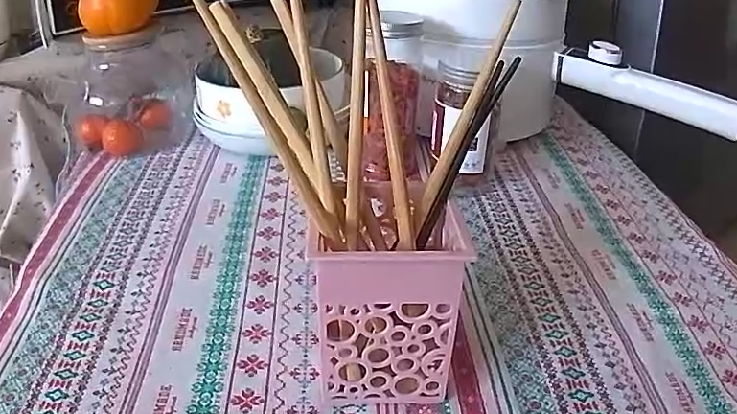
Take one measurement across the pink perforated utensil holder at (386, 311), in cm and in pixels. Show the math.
True size ~ 7.0 cm
Edges: (316, 317), (460, 302)
Size in the image = sqrt((460 - 316)**2 + (317 - 302)**2) = 145 px
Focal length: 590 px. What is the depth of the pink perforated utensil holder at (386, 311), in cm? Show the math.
Depth = focal length * true size / size in the image = 590 * 7.0 / 145 = 28.5 cm
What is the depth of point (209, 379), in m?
0.341
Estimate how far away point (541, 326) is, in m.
0.374
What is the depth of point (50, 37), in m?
0.586
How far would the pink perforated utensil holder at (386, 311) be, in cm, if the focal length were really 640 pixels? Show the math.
Depth = focal length * true size / size in the image = 640 * 7.0 / 145 = 30.9 cm
